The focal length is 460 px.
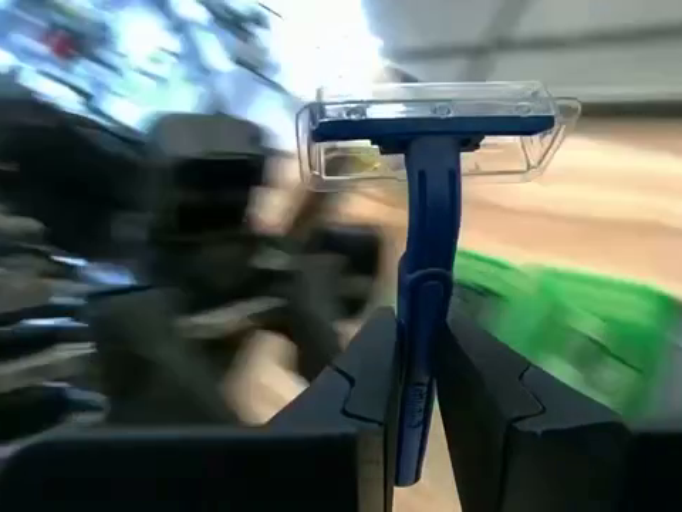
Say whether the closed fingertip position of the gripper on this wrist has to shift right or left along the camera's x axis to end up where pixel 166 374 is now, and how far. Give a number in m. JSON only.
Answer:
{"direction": "left", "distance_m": 0.080}

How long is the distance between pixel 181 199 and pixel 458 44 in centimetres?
243.8

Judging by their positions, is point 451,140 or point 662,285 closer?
point 451,140

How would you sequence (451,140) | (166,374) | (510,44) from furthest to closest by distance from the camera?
(510,44)
(166,374)
(451,140)

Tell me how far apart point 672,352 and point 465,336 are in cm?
30.7

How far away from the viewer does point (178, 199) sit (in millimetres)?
203

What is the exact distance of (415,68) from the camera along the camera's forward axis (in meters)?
2.405

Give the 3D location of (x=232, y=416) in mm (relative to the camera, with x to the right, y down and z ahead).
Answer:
(-35, 53, 157)

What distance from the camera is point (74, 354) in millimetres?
178

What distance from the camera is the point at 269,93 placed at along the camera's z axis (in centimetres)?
329.8

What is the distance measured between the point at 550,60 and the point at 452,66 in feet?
1.675

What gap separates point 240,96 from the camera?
3557 mm

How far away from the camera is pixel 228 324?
213 mm

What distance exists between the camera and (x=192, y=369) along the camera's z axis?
0.553 ft

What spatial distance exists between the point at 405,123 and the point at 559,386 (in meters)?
0.048

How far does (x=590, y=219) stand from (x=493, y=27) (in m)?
2.099

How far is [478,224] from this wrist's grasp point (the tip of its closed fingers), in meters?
0.466

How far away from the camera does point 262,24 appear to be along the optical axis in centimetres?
334.6

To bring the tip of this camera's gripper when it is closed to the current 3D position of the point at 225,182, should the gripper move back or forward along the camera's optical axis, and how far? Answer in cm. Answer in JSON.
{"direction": "forward", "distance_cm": 9.8}

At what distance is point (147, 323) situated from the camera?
172 mm

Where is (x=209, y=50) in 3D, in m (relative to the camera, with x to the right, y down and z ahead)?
(-0.967, -1.527, 3.515)

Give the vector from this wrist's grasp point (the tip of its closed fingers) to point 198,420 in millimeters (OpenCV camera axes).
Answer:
(-67, 37, 50)

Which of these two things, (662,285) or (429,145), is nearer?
(429,145)

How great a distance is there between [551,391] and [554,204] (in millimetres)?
488

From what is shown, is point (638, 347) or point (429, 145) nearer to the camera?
point (429, 145)

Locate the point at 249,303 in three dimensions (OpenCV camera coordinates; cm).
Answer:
(-4.2, 2.2, 22.1)

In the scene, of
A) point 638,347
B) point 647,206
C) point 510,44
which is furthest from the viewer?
point 510,44
